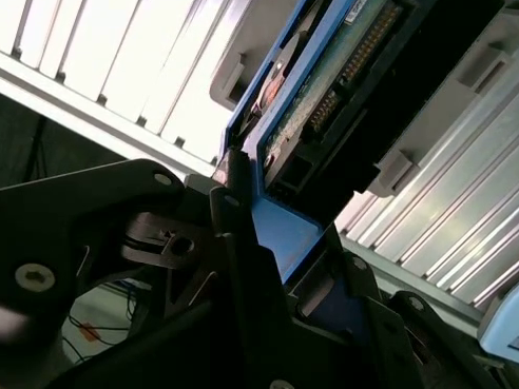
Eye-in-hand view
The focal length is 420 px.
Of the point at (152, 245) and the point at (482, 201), the point at (152, 245) is higher.
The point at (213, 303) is 319 mm above the table.
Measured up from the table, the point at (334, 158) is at 265 mm.
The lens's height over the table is 383 mm.
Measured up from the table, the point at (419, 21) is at 263 mm.
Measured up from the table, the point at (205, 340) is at 330 mm.
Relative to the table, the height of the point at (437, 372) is 311 mm.
